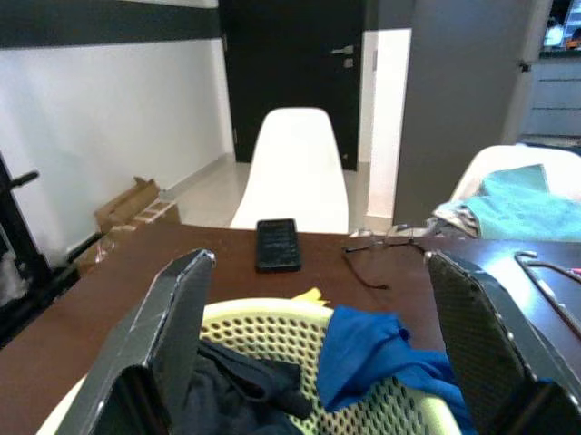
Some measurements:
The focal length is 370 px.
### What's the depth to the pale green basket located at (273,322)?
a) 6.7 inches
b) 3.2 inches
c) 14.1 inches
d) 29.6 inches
c)

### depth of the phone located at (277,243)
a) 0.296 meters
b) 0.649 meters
b)

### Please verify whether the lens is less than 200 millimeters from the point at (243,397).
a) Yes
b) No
b)

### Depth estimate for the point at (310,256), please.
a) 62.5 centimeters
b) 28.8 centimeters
a)

